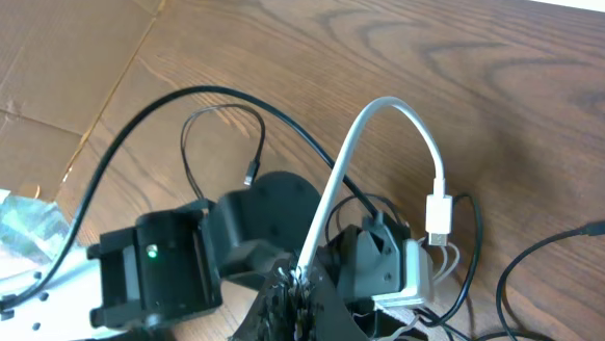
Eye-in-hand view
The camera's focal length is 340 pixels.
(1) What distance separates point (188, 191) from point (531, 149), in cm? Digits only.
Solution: 56.0
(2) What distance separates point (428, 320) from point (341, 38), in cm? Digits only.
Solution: 44.1
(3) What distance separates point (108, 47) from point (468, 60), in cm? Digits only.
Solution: 83.9
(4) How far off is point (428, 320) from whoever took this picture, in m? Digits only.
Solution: 0.408
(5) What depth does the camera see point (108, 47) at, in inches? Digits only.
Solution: 33.2
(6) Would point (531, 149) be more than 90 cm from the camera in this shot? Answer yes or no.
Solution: no
